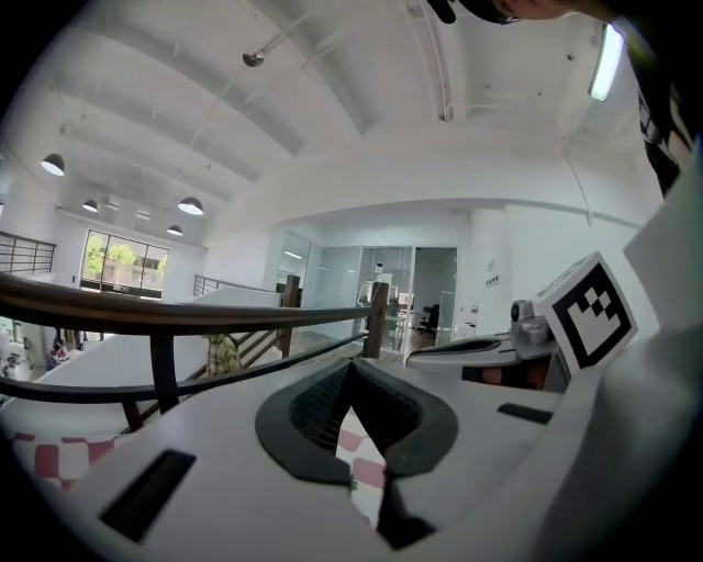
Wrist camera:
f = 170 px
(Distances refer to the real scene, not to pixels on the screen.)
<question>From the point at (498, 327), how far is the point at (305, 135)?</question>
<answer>About 399 cm.</answer>
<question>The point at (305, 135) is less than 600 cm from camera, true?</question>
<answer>Yep.</answer>
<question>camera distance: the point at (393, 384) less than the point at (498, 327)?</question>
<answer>Yep.</answer>
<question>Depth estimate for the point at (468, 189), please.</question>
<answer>About 131 cm.</answer>
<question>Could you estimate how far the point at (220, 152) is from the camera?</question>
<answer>About 247 cm.</answer>
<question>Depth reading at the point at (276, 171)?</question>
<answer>About 306 cm.</answer>
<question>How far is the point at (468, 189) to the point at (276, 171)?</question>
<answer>About 359 cm.</answer>
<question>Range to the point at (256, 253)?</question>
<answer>About 312 cm.</answer>
